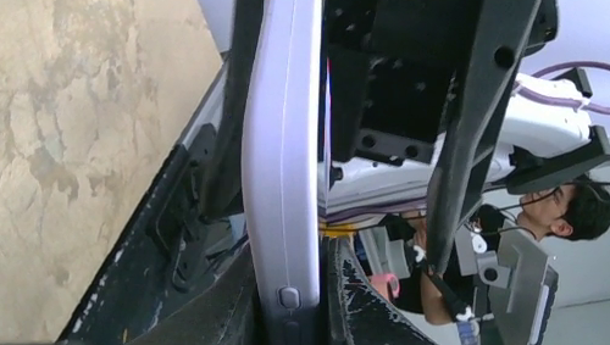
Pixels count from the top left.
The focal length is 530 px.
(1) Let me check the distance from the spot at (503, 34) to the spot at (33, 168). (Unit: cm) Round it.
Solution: 30cm
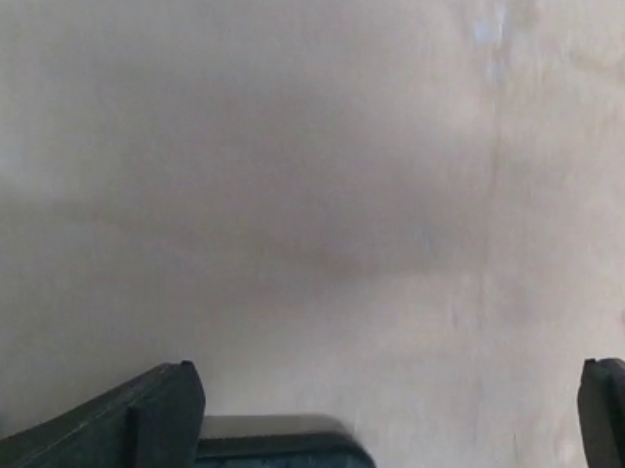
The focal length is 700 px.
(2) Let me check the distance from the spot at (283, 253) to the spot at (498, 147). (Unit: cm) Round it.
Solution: 6cm
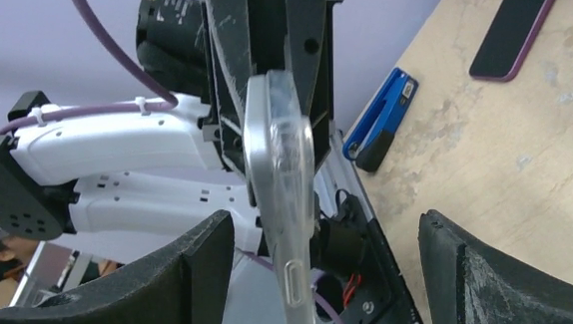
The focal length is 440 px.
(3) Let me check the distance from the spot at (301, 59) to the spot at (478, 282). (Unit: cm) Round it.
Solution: 15cm
